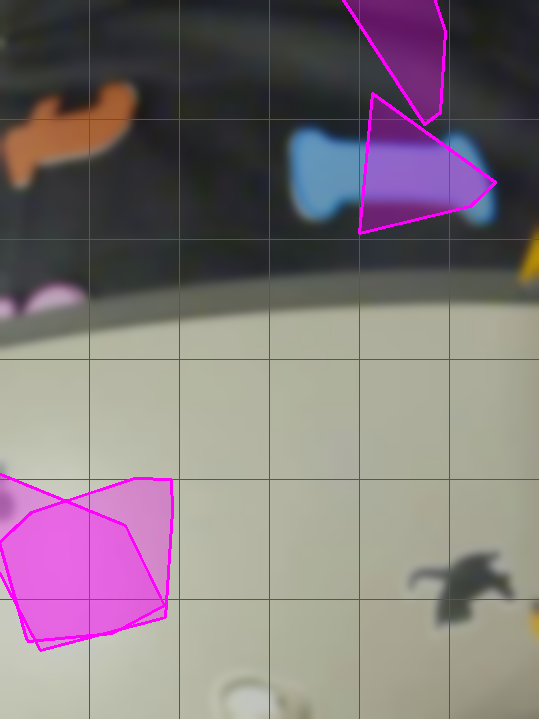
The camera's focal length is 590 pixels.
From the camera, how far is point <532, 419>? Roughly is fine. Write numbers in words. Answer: nine inches
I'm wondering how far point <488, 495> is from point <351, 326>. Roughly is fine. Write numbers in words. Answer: four inches
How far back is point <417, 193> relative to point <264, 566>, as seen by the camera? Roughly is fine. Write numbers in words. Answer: nineteen inches
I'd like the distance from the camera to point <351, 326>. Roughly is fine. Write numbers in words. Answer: eleven inches
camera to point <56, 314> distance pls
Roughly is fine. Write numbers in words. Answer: twelve inches
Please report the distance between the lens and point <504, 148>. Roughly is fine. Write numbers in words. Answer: twenty-nine inches
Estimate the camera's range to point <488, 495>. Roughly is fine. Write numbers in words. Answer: nine inches
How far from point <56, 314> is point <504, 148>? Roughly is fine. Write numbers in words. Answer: twenty-eight inches
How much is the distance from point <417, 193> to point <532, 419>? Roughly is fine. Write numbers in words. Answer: twenty-one inches
